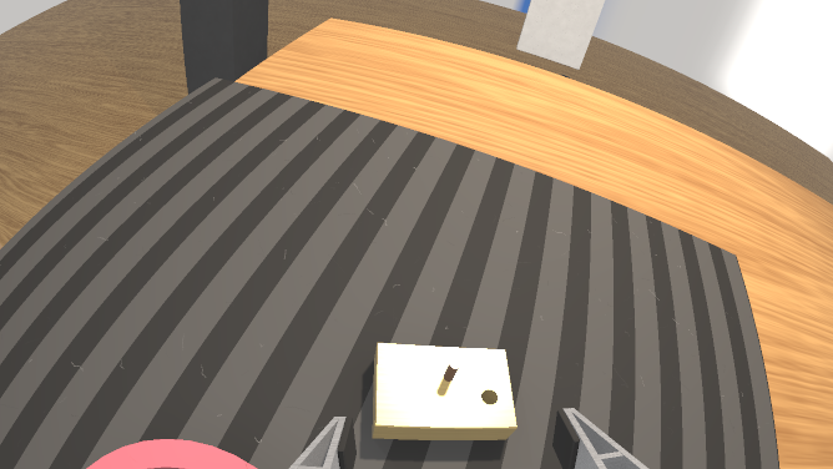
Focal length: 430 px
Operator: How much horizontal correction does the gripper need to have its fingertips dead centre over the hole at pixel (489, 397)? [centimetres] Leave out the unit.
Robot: 3.9
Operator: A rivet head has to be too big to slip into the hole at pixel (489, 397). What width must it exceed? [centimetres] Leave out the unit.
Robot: 0.8
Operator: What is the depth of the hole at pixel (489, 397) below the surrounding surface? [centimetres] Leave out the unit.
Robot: 1.2
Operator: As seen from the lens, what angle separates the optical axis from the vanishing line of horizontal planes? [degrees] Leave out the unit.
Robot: 44
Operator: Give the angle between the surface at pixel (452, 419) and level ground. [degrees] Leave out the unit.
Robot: 0
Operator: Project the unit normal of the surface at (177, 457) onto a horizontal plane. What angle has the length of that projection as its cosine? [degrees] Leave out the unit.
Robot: 90
